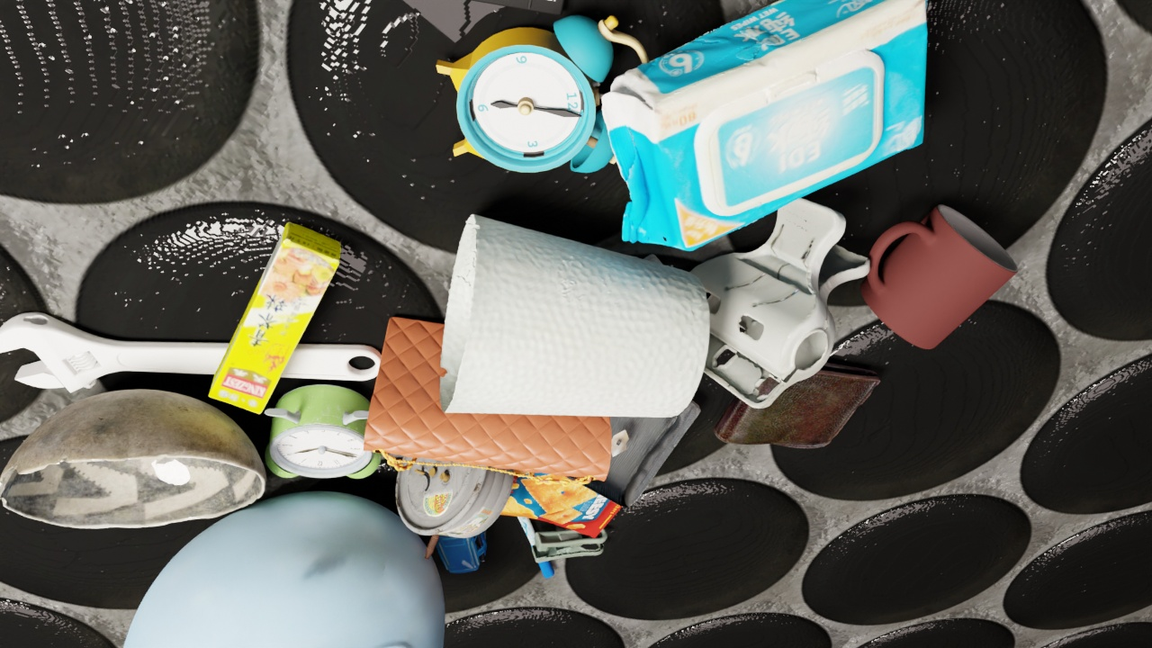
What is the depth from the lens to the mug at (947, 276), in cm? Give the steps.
Edges: (879, 319), (979, 227)
Physical size parallel to the image plane ≈ 10.1 cm
Size in pixels = √((979 − 879)² + (319 − 227)²) = 136 px
Focal length ≈ 830 px
Distance = focal length × physical size / size in pixels = 830 × 10.1 / 136 = 61.6 cm
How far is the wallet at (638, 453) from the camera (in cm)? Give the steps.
Edges: (693, 402), (619, 504)
Physical size parallel to the image plane ≈ 10.9 cm
Size in pixels = √((693 − 619)² + (504 − 402)²) = 126 px
Distance = focal length × physical size / size in pixels = 830 × 10.9 / 126 = 71.8 cm
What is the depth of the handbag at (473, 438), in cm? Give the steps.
Edges: (371, 396), (612, 436)
Physical size parallel to the image plane ≈ 18.4 cm
Size in pixels = √((612 − 371)² + (436 − 396)²) = 244 px
Distance = focal length × physical size / size in pixels = 830 × 18.4 / 244 = 62.6 cm
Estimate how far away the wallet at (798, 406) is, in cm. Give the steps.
Edges: (720, 440), (878, 376)
Physical size parallel to the image plane ≈ 15.1 cm
Size in pixels = √((878 − 720)² + (440 − 376)²) = 170 px
Distance = focal length × physical size / size in pixels = 830 × 15.1 / 170 = 73.7 cm
